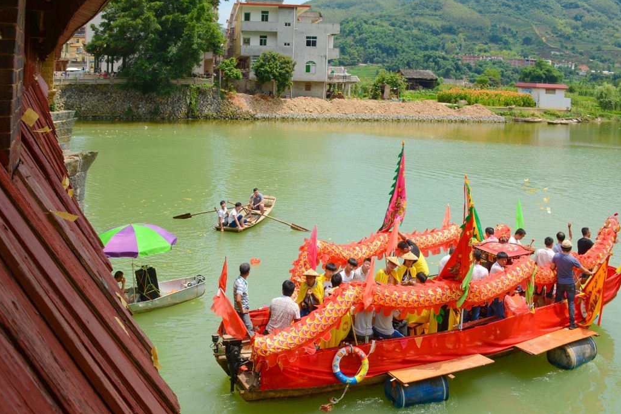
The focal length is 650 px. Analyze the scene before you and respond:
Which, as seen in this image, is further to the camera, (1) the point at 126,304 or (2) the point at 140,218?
(2) the point at 140,218

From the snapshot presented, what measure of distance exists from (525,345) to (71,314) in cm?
909

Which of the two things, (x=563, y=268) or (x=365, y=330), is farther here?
(x=563, y=268)

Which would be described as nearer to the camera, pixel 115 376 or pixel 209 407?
pixel 115 376

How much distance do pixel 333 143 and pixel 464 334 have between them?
28.4 m

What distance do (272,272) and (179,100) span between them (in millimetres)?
31730

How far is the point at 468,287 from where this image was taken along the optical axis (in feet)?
29.4

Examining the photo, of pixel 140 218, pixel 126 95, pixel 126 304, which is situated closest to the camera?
pixel 126 304

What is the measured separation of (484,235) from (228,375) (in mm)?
7223

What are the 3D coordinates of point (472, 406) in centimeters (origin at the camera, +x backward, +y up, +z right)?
(-933, -286, 232)

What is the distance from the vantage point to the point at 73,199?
4.70 m

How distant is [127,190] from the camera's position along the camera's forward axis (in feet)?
71.5

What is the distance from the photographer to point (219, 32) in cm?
4175

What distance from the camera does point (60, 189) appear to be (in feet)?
12.6

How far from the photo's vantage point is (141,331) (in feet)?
11.5

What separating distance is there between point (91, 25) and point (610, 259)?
38113mm

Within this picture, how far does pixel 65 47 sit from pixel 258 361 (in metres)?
47.9

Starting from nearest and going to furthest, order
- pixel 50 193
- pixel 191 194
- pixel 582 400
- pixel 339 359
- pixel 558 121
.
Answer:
pixel 50 193
pixel 339 359
pixel 582 400
pixel 191 194
pixel 558 121

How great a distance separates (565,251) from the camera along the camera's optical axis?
10460 mm

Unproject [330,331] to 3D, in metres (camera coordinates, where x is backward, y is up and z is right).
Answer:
(-8.19, -1.57, 0.25)

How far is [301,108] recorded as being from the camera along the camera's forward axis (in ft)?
163

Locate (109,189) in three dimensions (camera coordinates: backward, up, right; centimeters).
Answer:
(-2178, 61, -680)

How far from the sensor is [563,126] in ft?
188
